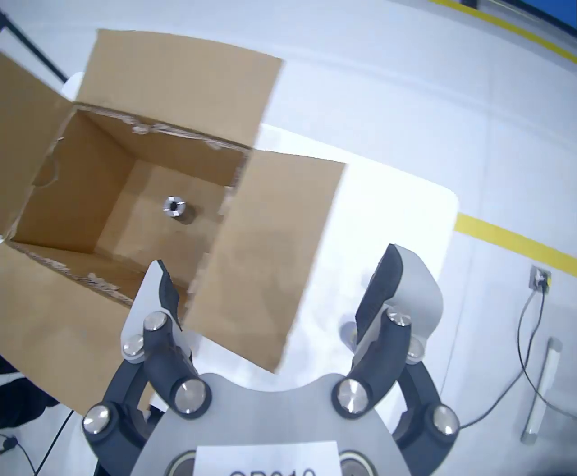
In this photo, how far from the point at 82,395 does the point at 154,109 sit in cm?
35.8

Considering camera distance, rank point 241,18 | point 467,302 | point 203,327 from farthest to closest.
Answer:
point 241,18 → point 467,302 → point 203,327

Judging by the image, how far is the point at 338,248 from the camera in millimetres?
403

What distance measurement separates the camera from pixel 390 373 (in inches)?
2.50

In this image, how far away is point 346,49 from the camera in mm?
1295

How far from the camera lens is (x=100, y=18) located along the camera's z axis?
4.845 feet

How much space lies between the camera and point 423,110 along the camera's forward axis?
45.76 inches

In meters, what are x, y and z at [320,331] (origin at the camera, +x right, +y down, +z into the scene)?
(0.071, 0.165, 0.379)

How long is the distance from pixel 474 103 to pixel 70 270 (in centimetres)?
187.8

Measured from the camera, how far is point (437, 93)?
46.78 inches

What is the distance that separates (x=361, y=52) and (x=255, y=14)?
80.9 cm

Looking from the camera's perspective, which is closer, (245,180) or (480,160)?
(245,180)

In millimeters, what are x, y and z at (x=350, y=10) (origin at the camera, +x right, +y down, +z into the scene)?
(502, -1595, 1382)

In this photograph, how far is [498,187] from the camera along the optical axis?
103.6 centimetres

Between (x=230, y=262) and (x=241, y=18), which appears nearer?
(x=230, y=262)

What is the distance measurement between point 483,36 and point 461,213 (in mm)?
1424

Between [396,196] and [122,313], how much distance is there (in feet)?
1.541

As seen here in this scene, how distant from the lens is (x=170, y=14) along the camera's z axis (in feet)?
4.805

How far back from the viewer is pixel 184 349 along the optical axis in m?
0.076

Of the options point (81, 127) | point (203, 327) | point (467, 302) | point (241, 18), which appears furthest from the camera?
point (241, 18)

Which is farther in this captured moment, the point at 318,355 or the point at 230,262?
the point at 318,355

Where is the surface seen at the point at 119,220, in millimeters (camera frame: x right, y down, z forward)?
(-317, -35, 429)

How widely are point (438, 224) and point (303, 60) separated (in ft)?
4.604
